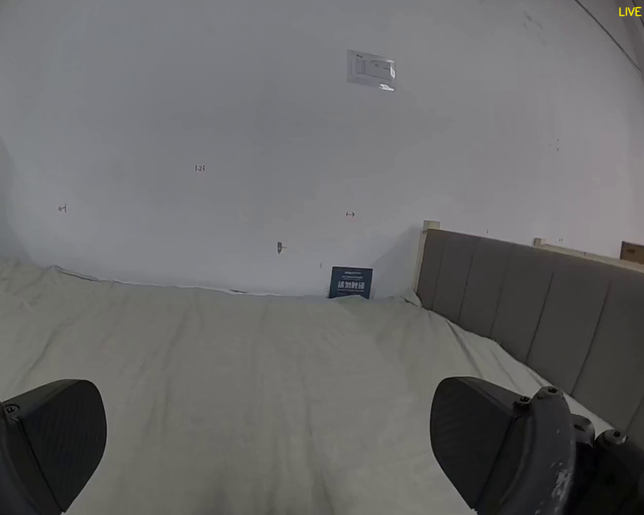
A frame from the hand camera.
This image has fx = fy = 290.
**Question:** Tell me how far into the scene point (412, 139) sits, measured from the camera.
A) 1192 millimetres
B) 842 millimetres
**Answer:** A

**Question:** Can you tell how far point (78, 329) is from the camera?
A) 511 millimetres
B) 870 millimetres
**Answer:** A

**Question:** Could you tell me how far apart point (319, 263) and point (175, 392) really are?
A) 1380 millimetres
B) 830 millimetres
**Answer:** B

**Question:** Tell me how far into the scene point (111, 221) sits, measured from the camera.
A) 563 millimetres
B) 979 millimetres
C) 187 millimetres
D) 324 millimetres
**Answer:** B

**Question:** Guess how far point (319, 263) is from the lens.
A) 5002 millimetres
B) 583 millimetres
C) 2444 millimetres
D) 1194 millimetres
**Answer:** D

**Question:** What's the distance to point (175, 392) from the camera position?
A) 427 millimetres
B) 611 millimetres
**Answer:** A

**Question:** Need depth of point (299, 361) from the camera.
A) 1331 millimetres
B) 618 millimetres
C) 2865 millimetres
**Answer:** B

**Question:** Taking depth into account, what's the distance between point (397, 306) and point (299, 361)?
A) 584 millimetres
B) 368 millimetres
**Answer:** A

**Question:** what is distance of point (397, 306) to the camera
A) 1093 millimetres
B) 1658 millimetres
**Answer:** A

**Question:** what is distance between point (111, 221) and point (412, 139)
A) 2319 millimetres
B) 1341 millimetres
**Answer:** B

